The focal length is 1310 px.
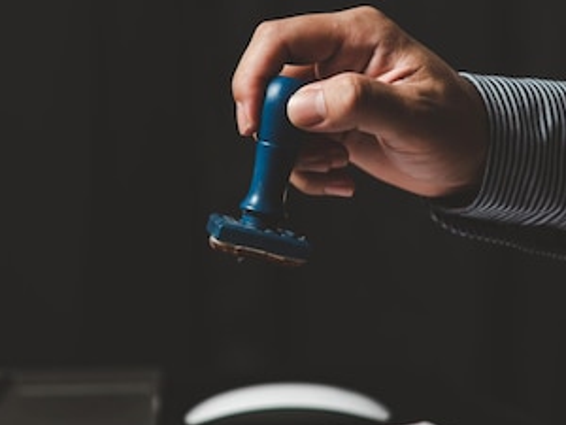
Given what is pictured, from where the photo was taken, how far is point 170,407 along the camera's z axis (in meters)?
1.08

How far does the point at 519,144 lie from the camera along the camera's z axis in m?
0.91

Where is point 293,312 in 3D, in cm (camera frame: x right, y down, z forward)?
(2, 15, 192)

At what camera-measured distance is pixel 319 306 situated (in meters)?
1.92

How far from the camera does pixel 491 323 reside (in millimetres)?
1963

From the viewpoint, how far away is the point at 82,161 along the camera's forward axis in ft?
6.05

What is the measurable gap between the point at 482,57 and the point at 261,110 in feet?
3.71

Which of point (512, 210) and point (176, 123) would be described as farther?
point (176, 123)

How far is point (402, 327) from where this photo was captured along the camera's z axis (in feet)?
6.34

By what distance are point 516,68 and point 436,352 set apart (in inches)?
17.1

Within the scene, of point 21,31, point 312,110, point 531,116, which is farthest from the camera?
point 21,31

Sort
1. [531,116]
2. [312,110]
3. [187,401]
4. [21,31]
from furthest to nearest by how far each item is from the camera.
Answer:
[21,31]
[187,401]
[531,116]
[312,110]

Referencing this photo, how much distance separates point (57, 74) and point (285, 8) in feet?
1.12

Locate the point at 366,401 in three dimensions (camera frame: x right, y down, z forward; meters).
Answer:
(0.07, 0.15, 1.02)

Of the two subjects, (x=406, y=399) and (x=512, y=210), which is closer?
(x=512, y=210)

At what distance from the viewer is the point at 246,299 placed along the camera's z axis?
189cm

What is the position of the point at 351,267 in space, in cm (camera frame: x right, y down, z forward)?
(10, 8, 191)

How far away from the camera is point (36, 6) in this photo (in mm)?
1829

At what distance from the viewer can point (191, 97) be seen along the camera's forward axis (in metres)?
1.89

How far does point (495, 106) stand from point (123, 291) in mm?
1059

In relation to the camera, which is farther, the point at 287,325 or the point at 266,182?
the point at 287,325

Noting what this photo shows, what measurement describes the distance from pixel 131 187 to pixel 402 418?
894 mm

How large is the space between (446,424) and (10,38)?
1024 mm
